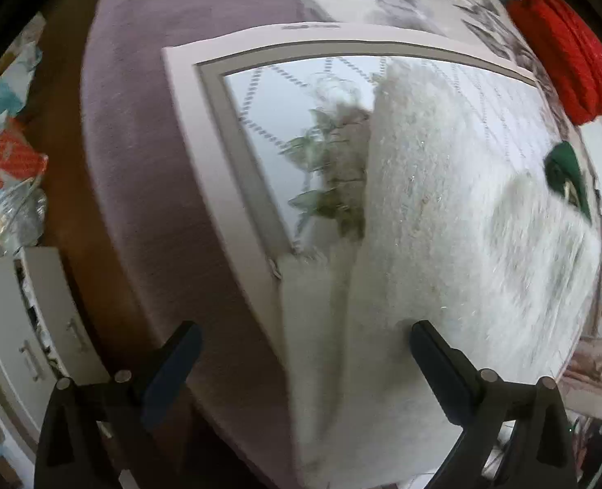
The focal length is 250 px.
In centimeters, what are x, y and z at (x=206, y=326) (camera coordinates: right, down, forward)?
(-6.7, 5.7, 16.0)

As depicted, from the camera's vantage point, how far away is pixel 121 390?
5.9 cm

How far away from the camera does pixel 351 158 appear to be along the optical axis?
182mm

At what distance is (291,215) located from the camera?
176 millimetres

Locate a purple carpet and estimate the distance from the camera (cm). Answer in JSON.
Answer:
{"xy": [140, 135], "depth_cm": 14.7}

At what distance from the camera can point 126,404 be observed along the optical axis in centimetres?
5.3

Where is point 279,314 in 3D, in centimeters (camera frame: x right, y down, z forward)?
(-1.6, 5.0, 17.2)

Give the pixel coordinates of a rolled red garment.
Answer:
(565,45)

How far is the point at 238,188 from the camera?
16.7 centimetres

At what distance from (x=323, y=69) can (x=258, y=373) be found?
264 mm

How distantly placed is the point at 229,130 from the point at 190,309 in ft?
0.44

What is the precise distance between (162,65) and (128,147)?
0.272ft

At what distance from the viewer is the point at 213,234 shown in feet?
0.53

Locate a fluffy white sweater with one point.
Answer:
(447,225)

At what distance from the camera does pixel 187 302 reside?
15.7 centimetres

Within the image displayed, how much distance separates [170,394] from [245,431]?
0.435 feet

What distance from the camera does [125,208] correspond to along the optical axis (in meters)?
0.14
